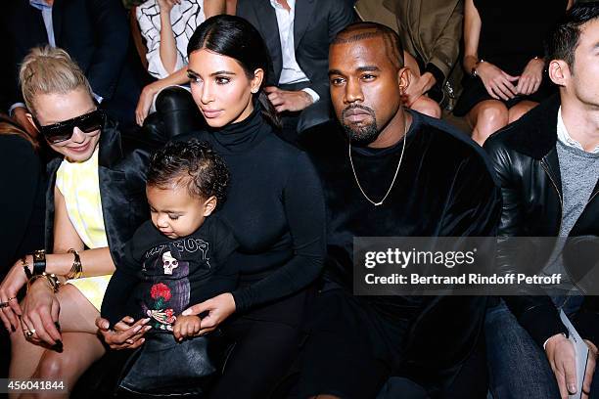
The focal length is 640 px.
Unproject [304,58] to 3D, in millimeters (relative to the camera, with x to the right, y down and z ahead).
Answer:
(27, -713, 3207)

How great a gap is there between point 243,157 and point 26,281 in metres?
0.91

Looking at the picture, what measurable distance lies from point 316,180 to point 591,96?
1012 millimetres

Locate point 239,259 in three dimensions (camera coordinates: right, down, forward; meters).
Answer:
(-0.20, 0.20, 2.16)

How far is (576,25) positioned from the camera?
2.28 metres

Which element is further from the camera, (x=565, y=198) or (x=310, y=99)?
(x=310, y=99)

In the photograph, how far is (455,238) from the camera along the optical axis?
7.06 ft

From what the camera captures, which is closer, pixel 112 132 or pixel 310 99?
pixel 112 132

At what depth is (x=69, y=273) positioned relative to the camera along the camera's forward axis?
2312mm

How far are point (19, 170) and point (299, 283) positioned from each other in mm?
1097

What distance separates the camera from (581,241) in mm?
2271

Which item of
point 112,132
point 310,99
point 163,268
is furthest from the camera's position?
point 310,99

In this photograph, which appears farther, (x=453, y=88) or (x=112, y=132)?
(x=453, y=88)

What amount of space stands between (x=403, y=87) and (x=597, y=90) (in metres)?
0.67

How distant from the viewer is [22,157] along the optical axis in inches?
90.5

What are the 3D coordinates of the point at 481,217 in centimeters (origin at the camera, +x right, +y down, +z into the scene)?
(61, 6, 213)

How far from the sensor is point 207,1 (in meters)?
3.11

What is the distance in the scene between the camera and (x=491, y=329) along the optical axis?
7.50 feet

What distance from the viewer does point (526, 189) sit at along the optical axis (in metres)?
2.30

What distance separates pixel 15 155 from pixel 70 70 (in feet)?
1.20

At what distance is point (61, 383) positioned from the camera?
6.82ft

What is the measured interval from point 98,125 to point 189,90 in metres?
0.80

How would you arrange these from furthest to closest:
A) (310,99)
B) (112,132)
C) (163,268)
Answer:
1. (310,99)
2. (112,132)
3. (163,268)
